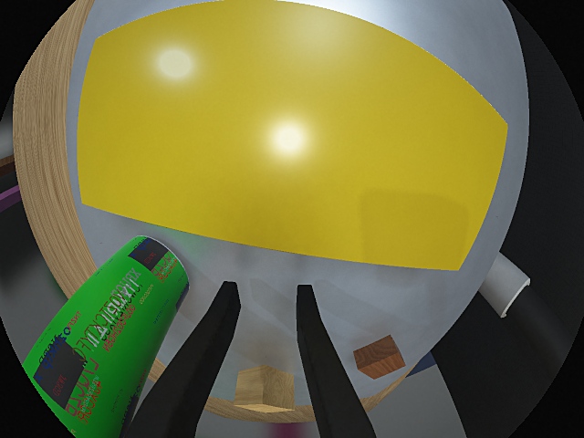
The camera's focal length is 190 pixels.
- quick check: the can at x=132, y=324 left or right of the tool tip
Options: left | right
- left
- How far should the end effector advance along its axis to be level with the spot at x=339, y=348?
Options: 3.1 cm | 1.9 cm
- 1.9 cm
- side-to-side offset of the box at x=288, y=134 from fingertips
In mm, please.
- right 12 mm
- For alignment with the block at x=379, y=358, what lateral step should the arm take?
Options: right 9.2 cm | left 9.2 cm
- right 9.2 cm
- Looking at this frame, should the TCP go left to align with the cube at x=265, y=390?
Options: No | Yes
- Yes
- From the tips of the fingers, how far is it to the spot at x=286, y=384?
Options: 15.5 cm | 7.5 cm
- 15.5 cm
